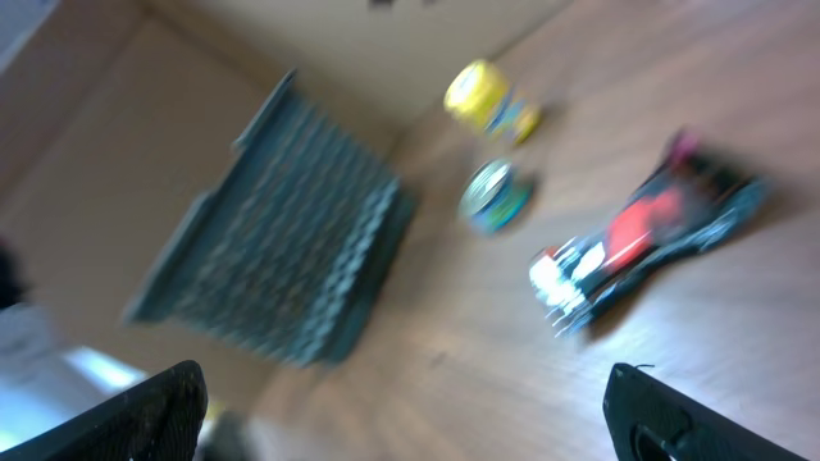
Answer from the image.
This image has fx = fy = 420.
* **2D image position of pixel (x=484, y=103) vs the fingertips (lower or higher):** higher
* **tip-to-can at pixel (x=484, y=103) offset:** right: 8.7 cm / up: 0.6 cm / forward: 41.9 cm
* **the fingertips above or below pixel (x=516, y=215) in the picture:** below
